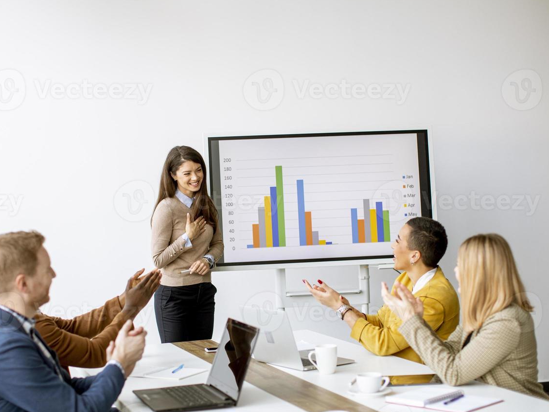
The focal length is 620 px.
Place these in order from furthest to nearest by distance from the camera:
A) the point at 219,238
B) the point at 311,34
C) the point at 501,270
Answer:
the point at 311,34, the point at 219,238, the point at 501,270

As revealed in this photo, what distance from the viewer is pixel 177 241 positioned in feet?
10.8

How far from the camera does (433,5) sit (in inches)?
171

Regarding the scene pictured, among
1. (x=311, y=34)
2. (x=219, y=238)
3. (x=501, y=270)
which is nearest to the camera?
(x=501, y=270)

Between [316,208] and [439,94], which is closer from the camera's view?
[316,208]

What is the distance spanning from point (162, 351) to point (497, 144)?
9.76ft

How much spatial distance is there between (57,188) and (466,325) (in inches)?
110

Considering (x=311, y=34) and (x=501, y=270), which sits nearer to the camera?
(x=501, y=270)

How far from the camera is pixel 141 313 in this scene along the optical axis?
13.0 ft

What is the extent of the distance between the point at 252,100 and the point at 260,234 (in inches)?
39.2

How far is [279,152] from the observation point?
3.64 metres

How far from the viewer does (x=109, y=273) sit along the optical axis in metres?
3.91

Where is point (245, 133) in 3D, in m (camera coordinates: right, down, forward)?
(-0.18, -0.44, 3.76)

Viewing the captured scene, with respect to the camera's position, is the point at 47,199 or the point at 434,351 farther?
the point at 47,199

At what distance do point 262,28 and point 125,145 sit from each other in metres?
1.20

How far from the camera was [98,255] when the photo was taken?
390 centimetres

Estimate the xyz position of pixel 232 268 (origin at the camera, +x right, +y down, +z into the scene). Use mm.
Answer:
(-246, 364, 3566)

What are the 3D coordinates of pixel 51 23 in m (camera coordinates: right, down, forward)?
(-1.41, -1.16, 3.90)

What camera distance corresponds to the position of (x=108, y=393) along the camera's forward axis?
159 centimetres

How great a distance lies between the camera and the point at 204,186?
11.3 feet

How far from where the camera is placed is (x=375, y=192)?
12.1 feet

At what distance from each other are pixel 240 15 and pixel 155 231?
166 centimetres

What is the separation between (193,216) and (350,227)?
951mm
